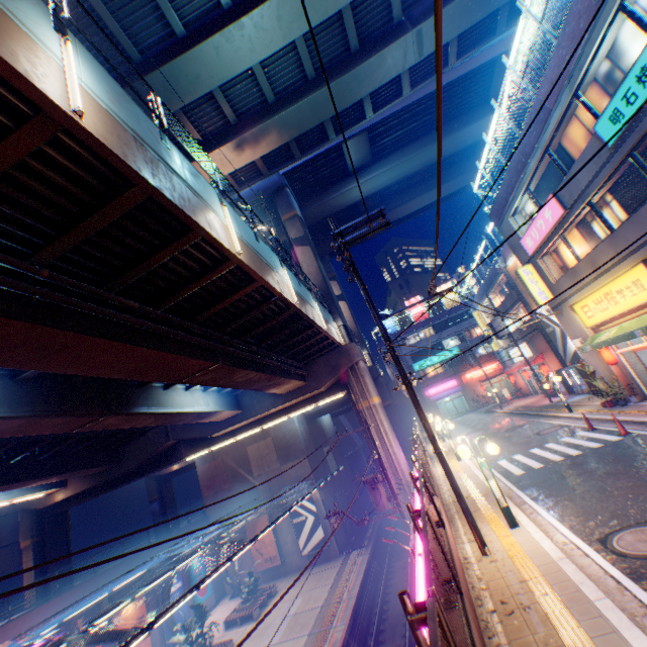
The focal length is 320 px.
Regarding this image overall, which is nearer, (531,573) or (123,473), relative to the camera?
(531,573)

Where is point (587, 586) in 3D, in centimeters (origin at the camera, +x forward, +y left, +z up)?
(527, -430, -429)

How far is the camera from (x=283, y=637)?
64.6 feet

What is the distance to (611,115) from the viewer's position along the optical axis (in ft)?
33.9

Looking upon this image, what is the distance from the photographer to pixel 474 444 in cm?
2219

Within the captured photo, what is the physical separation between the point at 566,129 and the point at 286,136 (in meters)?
16.3

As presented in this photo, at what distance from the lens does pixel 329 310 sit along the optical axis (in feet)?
81.9

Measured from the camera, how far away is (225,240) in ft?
30.3

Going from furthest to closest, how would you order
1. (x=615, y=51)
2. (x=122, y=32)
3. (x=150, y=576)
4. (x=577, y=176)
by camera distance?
1. (x=150, y=576)
2. (x=122, y=32)
3. (x=577, y=176)
4. (x=615, y=51)

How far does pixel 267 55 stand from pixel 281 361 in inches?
674

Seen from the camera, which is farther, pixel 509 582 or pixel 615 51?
pixel 615 51

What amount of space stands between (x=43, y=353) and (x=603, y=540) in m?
13.1

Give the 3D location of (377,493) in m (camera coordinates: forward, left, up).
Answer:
(16.38, -2.74, -8.62)

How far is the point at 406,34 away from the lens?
1919cm

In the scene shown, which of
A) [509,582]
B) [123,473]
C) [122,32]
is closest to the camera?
[509,582]

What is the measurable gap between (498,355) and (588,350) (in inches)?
1052

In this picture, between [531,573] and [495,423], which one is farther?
[495,423]

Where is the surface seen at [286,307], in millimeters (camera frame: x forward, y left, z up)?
(14820, 1690, 718)

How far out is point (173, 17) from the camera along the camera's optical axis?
15.8 metres

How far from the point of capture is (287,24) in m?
16.6

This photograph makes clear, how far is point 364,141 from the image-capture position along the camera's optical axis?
28.6 m

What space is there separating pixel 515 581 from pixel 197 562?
32389 mm

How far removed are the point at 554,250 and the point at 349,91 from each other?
15912 millimetres
